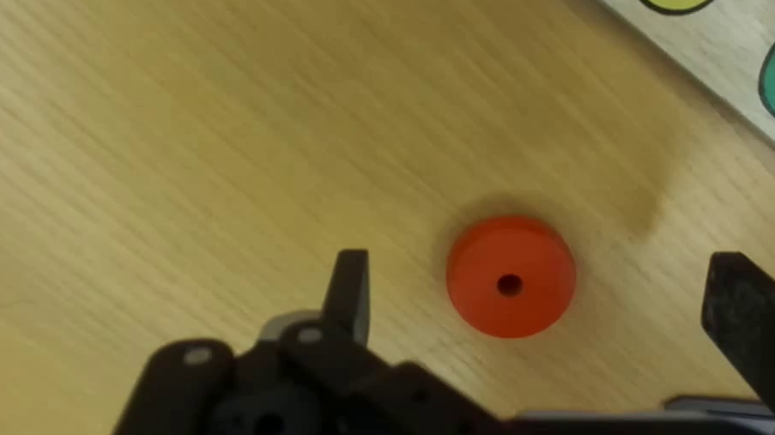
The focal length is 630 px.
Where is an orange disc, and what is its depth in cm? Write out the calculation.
Position in the image: (511, 261)
Edge pixels: (447, 276), (575, 276)
Apparent size = 575 − 447 = 128 px
Real size ≈ 3.6 cm
Distance = focal length × real size / apparent size = 630 × 3.6 / 128 = 17.7 cm
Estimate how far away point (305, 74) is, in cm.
16.9
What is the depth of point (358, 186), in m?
0.18
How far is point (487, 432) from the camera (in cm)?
8.4
